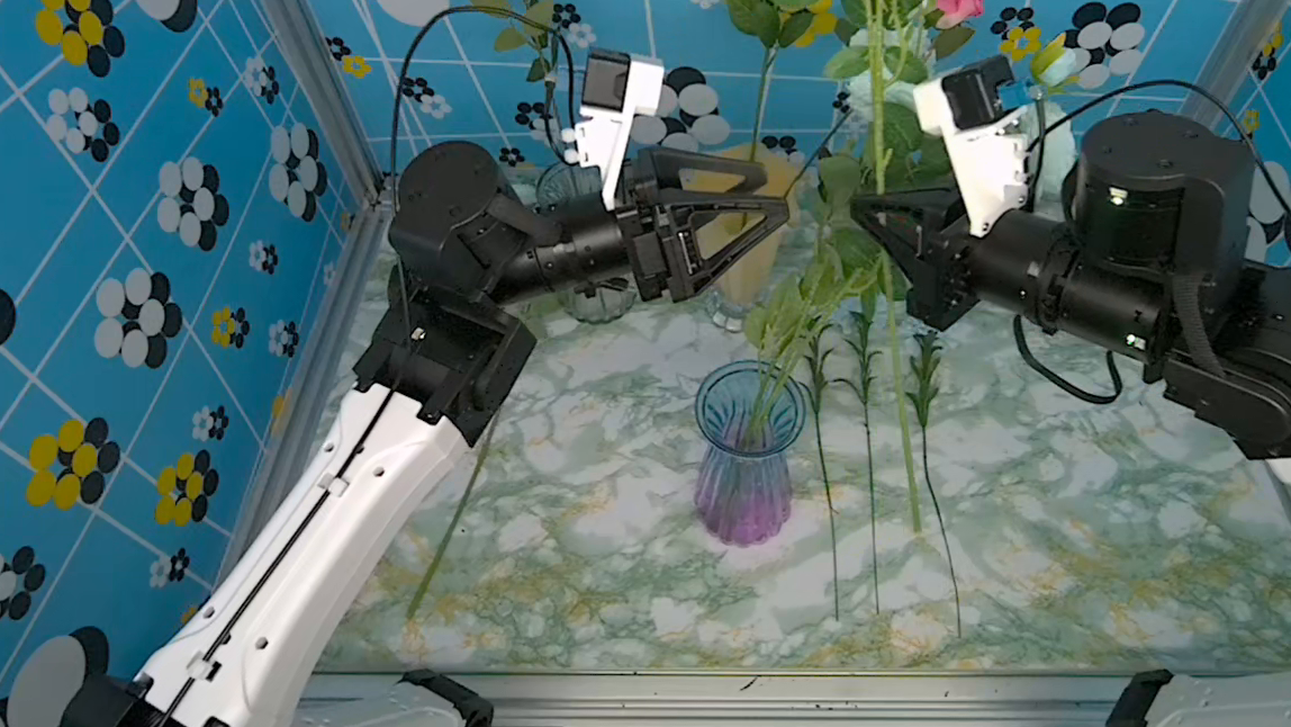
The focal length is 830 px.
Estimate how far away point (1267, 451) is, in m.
0.386
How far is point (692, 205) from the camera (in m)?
0.482
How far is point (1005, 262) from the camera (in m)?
0.458
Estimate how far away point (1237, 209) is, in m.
0.373
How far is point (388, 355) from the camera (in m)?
0.485
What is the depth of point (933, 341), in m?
1.029
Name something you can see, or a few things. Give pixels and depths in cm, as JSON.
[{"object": "purple tinted glass vase", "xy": [752, 413], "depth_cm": 78.0}]
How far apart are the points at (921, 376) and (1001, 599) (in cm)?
26.0
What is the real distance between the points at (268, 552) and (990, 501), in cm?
74.4
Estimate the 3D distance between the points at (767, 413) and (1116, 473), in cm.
44.6
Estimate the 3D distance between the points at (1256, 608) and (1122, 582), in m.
0.128
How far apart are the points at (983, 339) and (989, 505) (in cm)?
22.3
